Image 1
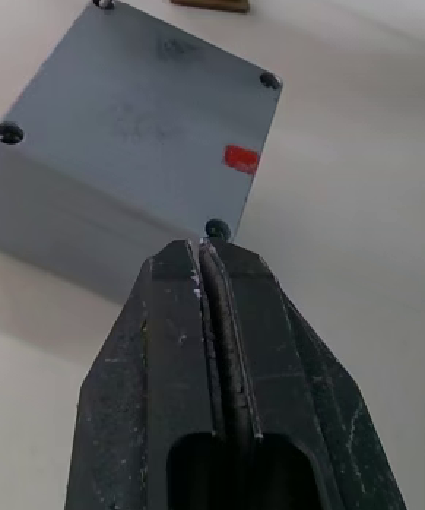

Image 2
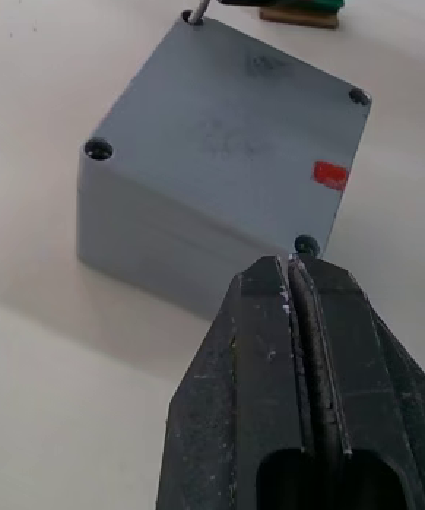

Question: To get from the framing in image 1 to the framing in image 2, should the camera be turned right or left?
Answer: Left.

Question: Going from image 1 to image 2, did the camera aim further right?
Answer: No.

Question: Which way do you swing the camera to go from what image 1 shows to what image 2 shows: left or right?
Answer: Left.

